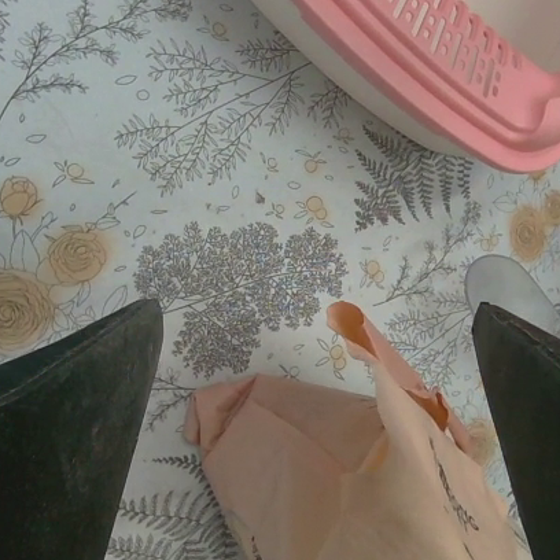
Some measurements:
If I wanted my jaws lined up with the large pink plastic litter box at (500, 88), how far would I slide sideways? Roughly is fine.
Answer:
10 cm right
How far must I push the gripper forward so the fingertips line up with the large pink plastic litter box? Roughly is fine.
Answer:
18 cm
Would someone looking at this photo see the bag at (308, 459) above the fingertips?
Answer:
no
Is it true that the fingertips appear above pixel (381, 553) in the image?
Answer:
yes
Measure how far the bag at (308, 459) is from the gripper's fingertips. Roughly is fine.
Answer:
12 cm
